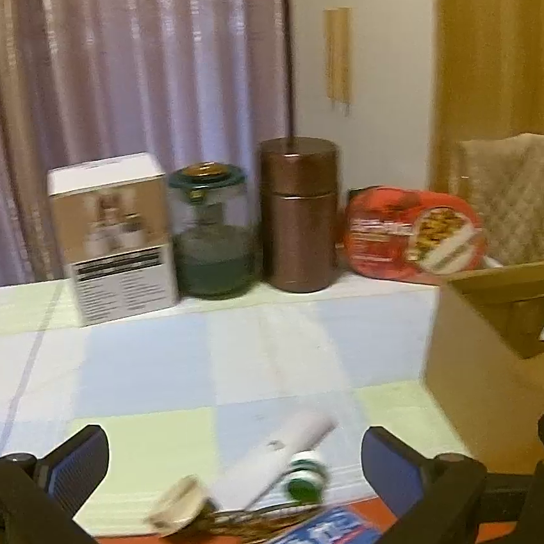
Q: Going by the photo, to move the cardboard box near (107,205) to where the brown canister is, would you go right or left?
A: right
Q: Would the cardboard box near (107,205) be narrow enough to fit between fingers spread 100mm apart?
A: no
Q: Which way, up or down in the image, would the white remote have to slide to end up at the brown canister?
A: up
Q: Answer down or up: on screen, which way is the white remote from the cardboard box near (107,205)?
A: down
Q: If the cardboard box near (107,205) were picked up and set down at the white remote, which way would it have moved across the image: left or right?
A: right
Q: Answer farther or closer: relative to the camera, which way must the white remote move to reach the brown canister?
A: farther
